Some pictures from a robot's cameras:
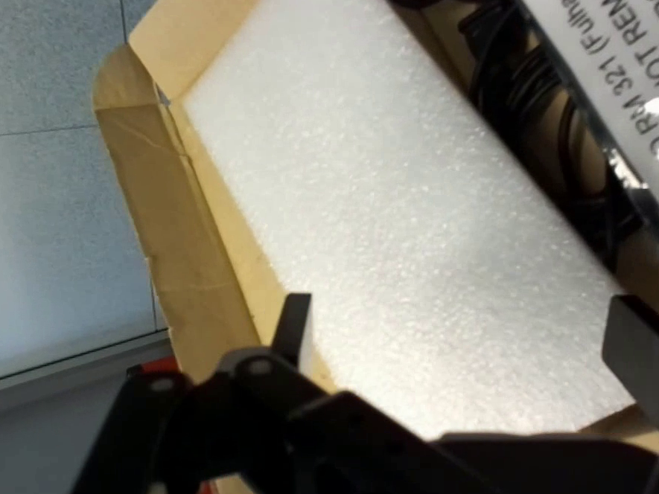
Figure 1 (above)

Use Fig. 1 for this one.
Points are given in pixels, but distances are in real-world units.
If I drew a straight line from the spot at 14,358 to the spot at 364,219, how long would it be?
Around 2.56 m, point to point.
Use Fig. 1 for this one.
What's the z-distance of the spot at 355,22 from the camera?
It's about 0.25 m away.
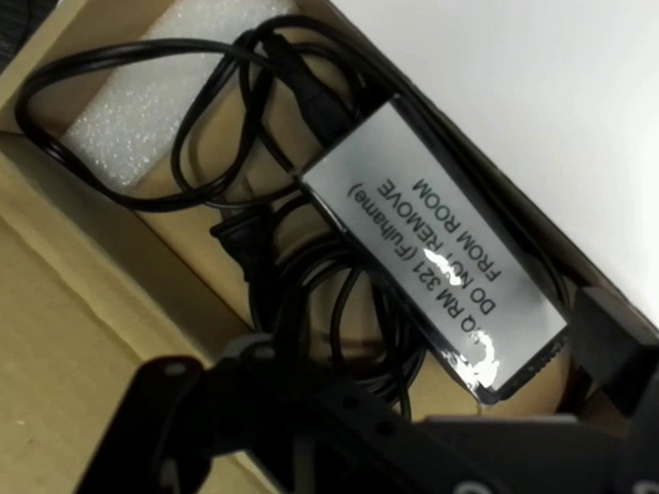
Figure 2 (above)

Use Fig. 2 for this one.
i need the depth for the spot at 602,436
Roughly 0.09 m from the viewpoint.
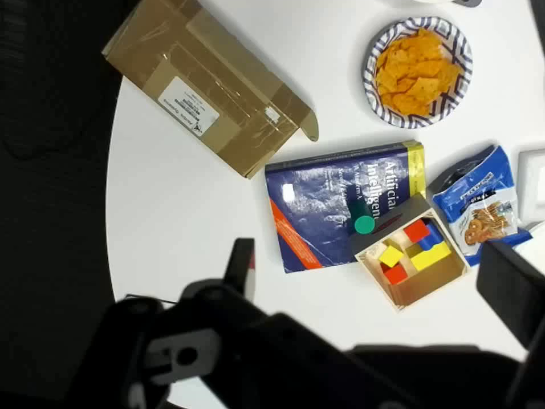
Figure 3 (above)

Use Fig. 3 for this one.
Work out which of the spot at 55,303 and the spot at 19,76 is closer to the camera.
The spot at 19,76 is closest.
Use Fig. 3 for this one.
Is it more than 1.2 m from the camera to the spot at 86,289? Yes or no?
yes
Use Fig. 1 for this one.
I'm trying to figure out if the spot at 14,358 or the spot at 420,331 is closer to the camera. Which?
Closer: the spot at 420,331
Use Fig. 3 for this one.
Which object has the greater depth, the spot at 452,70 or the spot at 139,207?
My answer is the spot at 139,207.
